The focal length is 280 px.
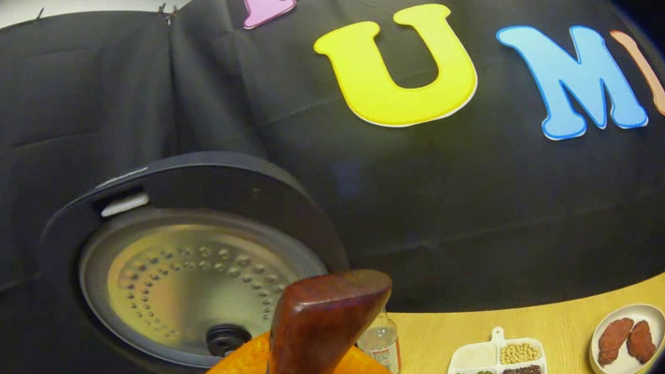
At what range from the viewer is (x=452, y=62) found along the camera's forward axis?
439 mm

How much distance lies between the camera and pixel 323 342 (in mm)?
65

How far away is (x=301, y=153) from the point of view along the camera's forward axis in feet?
1.859

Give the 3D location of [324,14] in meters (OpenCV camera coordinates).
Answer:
(-0.002, -0.460, 0.515)

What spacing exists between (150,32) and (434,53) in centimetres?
104.4

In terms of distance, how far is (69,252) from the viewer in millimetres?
100

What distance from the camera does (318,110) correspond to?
54.3cm

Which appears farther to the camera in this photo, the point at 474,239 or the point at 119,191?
the point at 474,239

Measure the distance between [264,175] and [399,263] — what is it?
1.590 feet

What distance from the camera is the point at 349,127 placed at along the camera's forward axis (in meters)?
0.526

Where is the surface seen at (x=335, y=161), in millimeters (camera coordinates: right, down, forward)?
(8, -58, 544)

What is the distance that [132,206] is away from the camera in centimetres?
11.1

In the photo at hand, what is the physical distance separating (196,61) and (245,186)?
839mm

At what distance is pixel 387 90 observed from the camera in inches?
19.20

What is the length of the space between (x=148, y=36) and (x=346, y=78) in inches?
35.41

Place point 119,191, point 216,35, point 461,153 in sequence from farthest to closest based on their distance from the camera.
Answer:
1. point 216,35
2. point 461,153
3. point 119,191

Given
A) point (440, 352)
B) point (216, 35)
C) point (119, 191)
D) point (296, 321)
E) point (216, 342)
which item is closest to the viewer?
point (296, 321)

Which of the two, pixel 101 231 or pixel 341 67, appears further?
pixel 341 67

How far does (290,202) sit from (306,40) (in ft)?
1.845

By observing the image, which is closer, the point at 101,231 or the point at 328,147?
the point at 101,231

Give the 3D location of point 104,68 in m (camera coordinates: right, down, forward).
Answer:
(-0.815, -0.551, 0.646)

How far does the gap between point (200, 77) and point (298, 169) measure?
488 mm

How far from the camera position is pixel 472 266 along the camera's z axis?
1.573 feet
